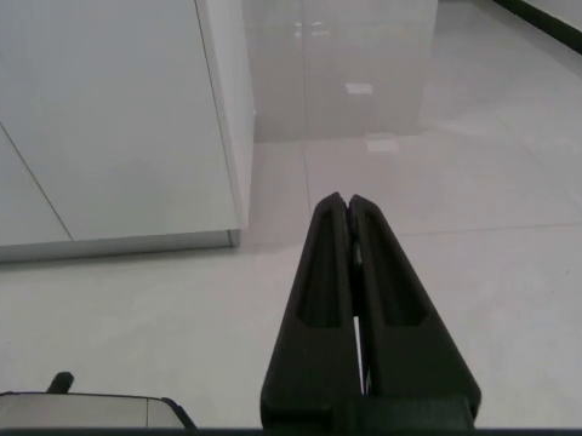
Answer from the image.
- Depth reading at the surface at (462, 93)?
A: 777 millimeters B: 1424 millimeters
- B
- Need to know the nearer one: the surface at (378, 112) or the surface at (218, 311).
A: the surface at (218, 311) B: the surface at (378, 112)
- A
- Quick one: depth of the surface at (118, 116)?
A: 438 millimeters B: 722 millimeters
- B
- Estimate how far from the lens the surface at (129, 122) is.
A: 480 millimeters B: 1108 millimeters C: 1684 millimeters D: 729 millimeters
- D
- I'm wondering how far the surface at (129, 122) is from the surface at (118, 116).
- 20 millimeters
